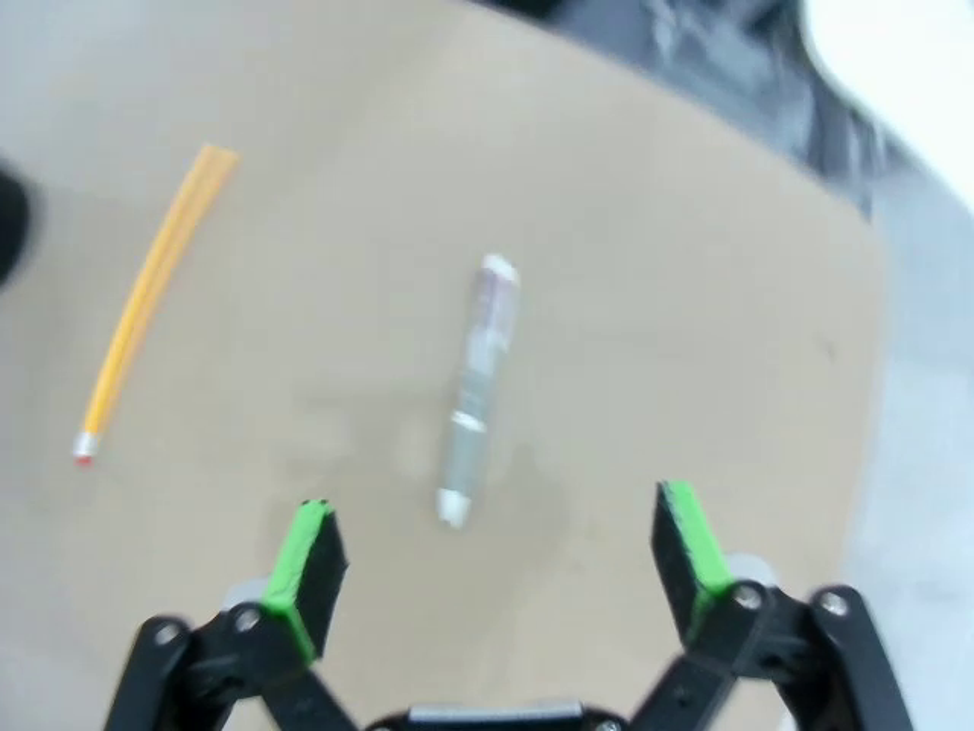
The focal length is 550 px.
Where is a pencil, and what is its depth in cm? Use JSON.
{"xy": [215, 163], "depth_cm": 26.5}
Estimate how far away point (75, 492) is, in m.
0.23
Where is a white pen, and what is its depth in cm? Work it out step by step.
Location: (489, 341)
Edge pixels: (452, 525), (504, 259)
Size in the image = sqrt((504 - 452)**2 + (525 - 259)**2) = 271 px
Real size ~ 14.2 cm
Distance = focal length * real size / size in the image = 550 * 14.2 / 271 = 28.8 cm
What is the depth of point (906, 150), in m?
0.43
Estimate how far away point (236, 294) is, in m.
0.26
